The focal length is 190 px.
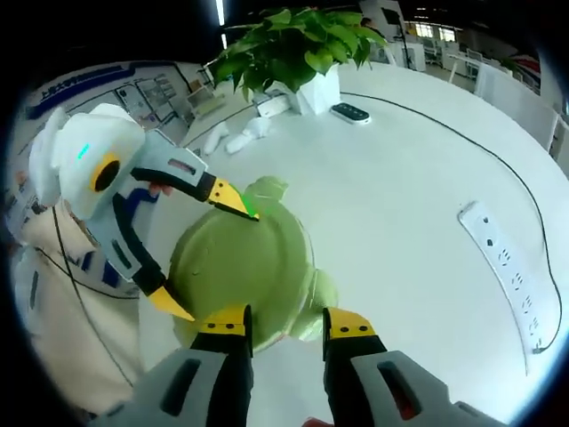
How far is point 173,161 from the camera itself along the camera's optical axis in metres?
0.130

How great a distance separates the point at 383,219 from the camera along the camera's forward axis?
0.218 metres

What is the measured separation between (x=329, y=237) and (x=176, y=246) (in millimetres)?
190

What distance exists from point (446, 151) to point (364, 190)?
196 millimetres

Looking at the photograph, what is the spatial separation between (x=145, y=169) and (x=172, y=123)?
4094 mm

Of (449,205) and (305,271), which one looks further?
(449,205)

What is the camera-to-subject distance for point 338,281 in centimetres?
19.4

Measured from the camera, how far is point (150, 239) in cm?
36.5

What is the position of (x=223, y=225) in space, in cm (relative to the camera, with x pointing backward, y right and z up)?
(-19.4, -7.7, -0.7)

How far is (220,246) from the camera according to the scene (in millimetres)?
180

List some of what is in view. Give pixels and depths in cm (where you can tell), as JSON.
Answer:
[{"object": "power strip", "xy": [508, 267]}, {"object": "green lid", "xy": [240, 261], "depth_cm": 16.3}]

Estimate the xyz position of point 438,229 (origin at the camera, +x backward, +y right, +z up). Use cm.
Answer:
(-18.3, 17.8, -1.2)

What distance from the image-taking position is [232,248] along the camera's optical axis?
0.174 m

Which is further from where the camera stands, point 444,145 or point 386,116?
point 386,116

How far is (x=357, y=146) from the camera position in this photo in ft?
1.025

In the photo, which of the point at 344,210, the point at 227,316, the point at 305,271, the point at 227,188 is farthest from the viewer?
the point at 344,210

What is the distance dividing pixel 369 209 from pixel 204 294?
0.216 metres

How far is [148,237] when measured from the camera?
0.378m
